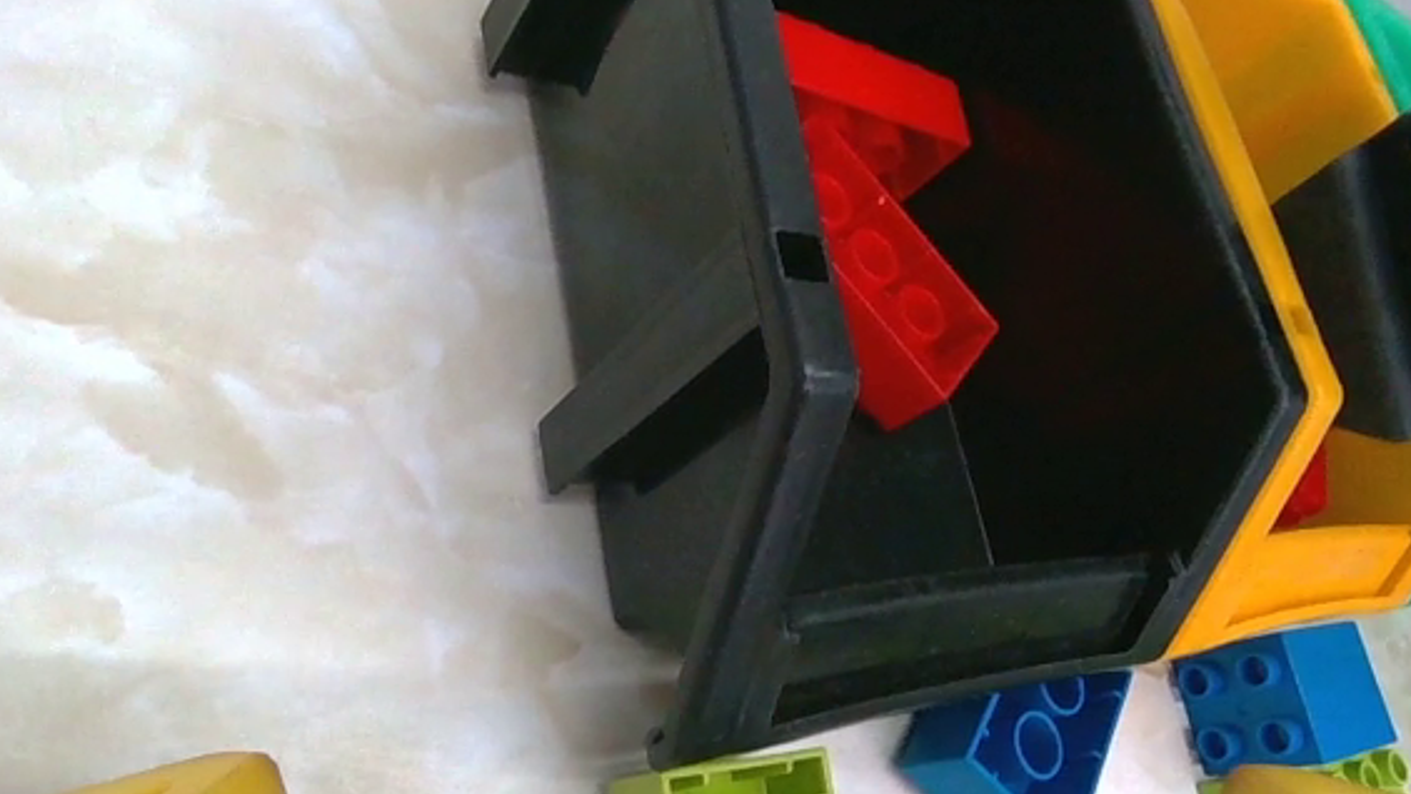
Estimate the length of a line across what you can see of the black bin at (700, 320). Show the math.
Actual size ≈ 12.5 cm
Edge pixels: (571, 317), (1215, 175)
Size in the image = √((1215 − 571)² + (317 − 175)²) = 659 px
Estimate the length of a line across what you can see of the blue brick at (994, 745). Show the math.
Actual size ≈ 3.9 cm
Edge pixels: (915, 720), (1096, 777)
Size in the image = √((1096 − 915)² + (777 − 720)²) = 190 px
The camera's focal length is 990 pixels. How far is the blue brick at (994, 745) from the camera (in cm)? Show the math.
Depth = focal length × actual size ÷ size in the image = 990 × 3.9 ÷ 190 = 20.3 cm
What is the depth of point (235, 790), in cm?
8.5
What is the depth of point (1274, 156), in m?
0.292
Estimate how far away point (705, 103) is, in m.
0.147
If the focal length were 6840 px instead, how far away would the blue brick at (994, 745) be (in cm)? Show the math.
Depth = focal length × actual size ÷ size in the image = 6840 × 3.9 ÷ 190 = 140.4 cm
